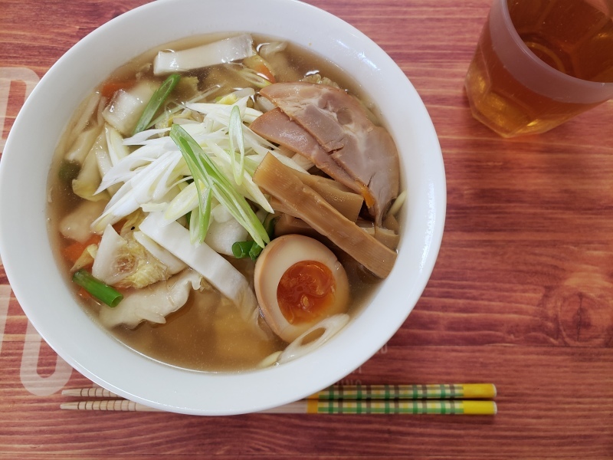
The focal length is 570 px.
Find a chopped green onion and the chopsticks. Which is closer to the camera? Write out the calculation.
Chopped green onion: at (217, 185), depth ≈ 26.3 cm
Chopsticks: at (342, 399), depth ≈ 29.0 cm
Compare the depths: 26.3 < 29.0
Answer: chopped green onion
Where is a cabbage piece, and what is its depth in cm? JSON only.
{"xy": [202, 261], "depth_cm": 27.6}
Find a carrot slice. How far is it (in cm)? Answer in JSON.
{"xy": [79, 248], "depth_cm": 28.8}
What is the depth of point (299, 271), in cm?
27.3
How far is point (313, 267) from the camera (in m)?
0.274
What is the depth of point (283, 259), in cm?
26.7
